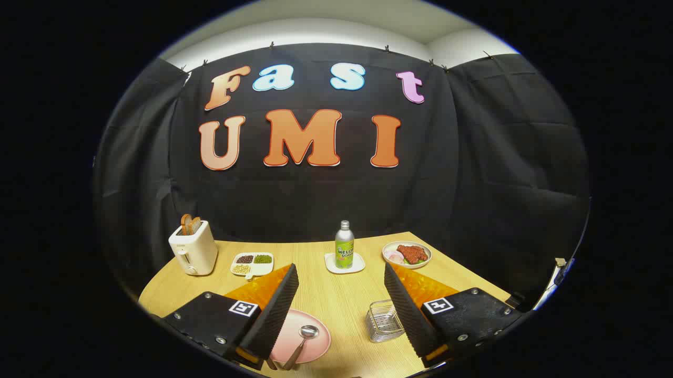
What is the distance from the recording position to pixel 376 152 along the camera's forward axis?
0.78 m

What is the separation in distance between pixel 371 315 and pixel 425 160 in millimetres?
845

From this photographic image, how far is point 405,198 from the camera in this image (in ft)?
2.81

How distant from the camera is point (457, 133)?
786 mm

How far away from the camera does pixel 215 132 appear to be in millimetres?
637

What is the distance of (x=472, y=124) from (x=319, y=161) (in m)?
0.90

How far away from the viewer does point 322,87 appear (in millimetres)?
655

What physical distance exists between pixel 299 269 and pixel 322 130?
652 mm

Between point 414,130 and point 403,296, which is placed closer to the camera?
point 403,296

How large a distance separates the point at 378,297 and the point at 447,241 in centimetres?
80.1

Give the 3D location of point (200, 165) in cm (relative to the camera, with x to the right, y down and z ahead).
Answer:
(-74.0, -18.5, 66.7)

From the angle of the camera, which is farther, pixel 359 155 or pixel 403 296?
pixel 359 155

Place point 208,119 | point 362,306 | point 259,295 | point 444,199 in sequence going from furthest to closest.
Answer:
1. point 444,199
2. point 208,119
3. point 362,306
4. point 259,295

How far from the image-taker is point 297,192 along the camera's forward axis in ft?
2.54

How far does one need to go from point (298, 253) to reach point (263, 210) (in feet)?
1.02

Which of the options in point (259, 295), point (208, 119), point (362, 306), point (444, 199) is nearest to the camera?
point (259, 295)

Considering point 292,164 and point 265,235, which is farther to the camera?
point 265,235

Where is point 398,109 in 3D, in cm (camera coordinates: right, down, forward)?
(29.4, -50.4, 73.1)

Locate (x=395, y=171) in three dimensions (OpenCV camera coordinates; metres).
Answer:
(0.269, -0.141, 0.813)

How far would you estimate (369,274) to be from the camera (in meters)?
0.50

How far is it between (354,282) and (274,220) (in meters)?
0.52

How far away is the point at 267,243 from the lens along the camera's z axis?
690 millimetres

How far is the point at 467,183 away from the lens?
0.79 metres
